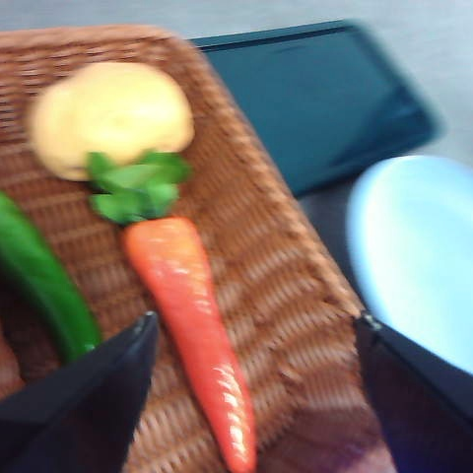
Out of the carrot and the potato, the one positioned farther from the gripper's fingertips is the potato.
To reach the green pepper, the basket at pixel (270, 267) would have to move horizontally in the image, toward the left.
